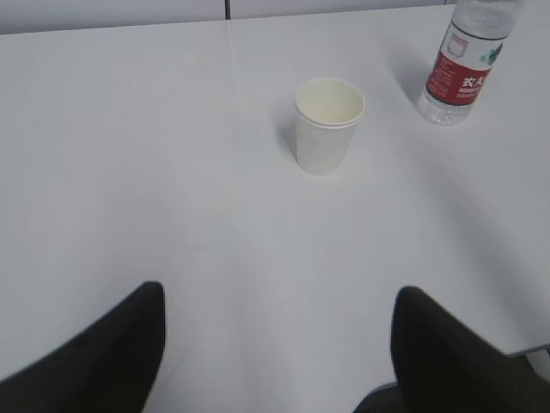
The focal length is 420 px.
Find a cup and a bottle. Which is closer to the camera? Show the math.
Cup: pixel (327, 125), depth ≈ 38.7 cm
Bottle: pixel (464, 64), depth ≈ 42.9 cm
Depths: 38.7 < 42.9
Answer: cup
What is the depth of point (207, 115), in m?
0.504
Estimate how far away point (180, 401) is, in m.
0.302
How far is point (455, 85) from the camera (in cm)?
44.9
